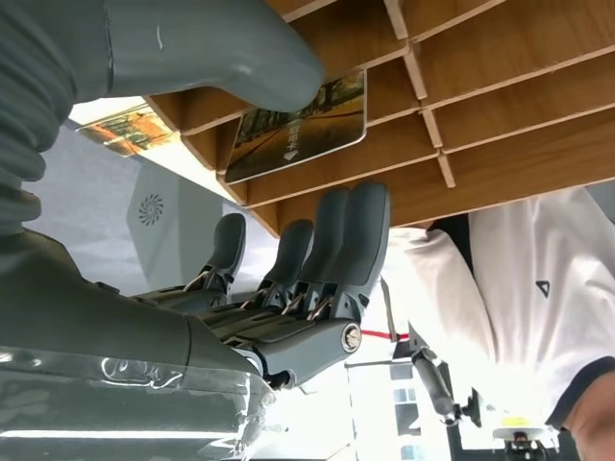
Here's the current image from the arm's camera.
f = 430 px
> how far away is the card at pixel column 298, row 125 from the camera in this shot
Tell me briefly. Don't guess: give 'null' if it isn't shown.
Roughly 13.3 cm.
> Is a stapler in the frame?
no
